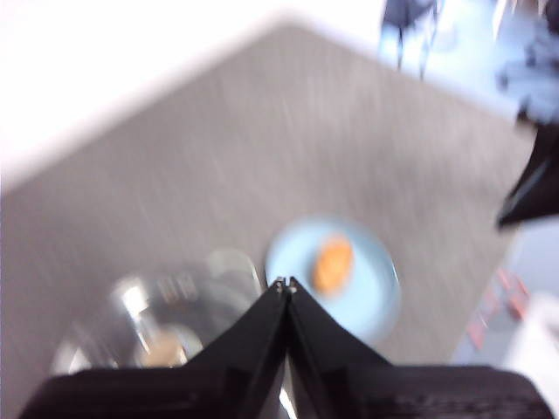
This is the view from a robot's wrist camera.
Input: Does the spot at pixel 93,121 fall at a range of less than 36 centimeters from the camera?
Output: No.
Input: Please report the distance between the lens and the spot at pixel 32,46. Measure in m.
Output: 0.638 meters.
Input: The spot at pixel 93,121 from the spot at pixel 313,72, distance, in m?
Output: 0.519 meters.
